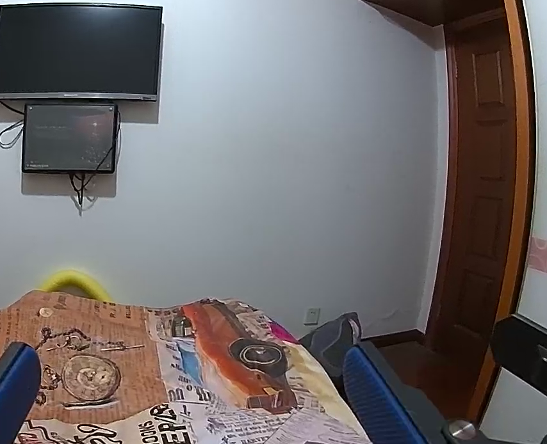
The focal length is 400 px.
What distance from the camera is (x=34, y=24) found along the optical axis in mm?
1259

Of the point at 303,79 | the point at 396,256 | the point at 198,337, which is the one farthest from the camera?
the point at 396,256

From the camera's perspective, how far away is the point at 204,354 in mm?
936

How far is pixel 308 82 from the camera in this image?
1884mm

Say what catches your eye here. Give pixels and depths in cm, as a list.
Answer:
- printed bedspread (127,401): 68.0 cm
- TV (75,50): 135.3 cm

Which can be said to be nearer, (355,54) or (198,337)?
(198,337)

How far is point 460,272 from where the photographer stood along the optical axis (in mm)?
2127

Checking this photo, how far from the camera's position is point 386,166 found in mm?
2145

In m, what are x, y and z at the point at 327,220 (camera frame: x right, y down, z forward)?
(0.281, -0.010, 2.024)

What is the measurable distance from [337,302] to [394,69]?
1367 mm

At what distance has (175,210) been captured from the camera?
5.547 ft

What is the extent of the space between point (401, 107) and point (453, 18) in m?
0.707

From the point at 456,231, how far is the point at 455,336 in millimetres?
610

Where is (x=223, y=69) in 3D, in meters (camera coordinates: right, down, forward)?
(-0.208, -0.700, 1.700)

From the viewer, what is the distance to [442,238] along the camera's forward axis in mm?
2278

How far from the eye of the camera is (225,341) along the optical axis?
0.993 metres

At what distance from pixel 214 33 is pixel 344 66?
711mm

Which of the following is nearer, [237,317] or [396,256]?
[237,317]
